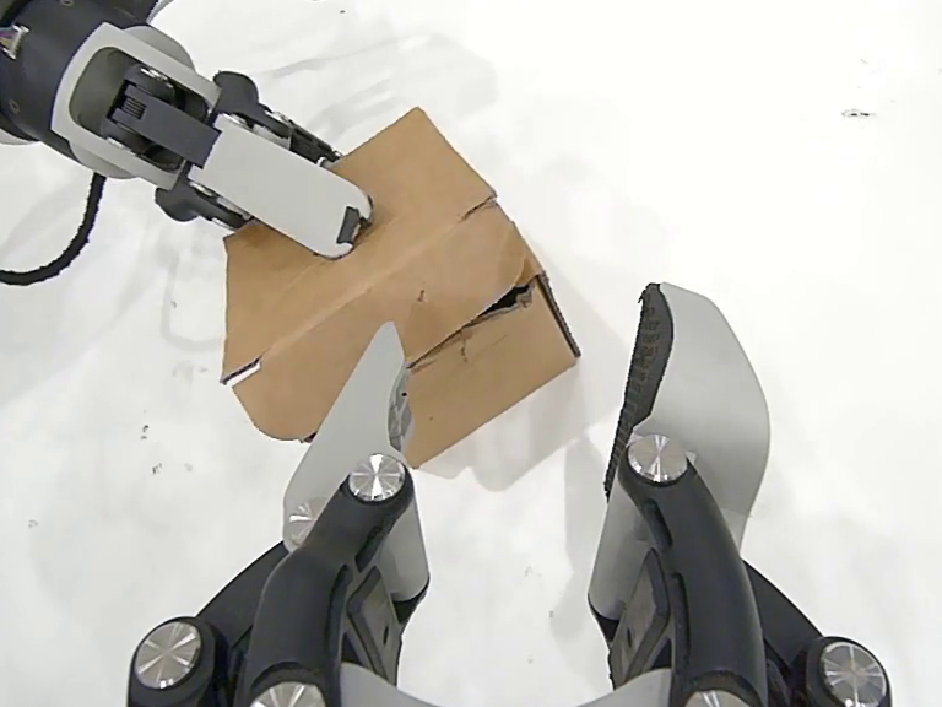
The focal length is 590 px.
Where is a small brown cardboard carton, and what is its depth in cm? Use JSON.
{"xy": [440, 263], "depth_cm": 15.6}
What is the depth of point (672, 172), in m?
0.25
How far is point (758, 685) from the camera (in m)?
0.06
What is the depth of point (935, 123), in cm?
23.1
